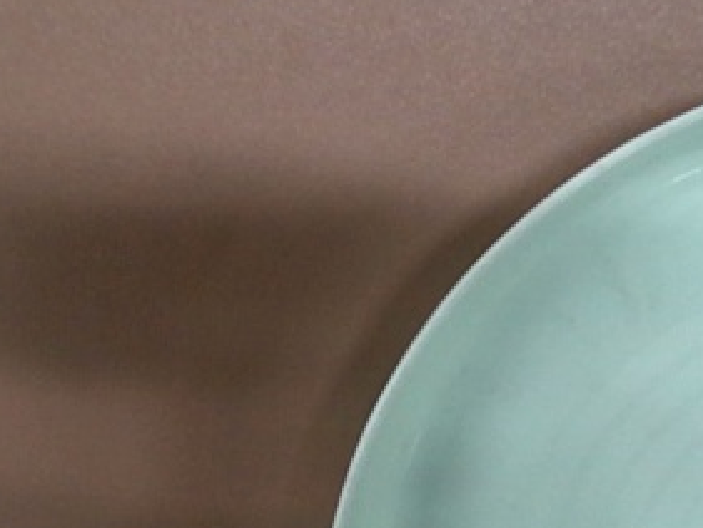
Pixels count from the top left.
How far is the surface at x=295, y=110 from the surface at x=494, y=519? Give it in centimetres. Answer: about 7.8 cm
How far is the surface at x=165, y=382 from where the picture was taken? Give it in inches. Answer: about 6.4 in
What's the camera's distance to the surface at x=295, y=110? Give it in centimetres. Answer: about 15.6 cm
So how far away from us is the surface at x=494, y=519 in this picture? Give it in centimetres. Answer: about 16.8 cm
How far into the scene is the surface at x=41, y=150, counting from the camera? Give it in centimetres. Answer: about 15.6 cm
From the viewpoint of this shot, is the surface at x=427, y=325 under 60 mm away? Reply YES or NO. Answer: NO
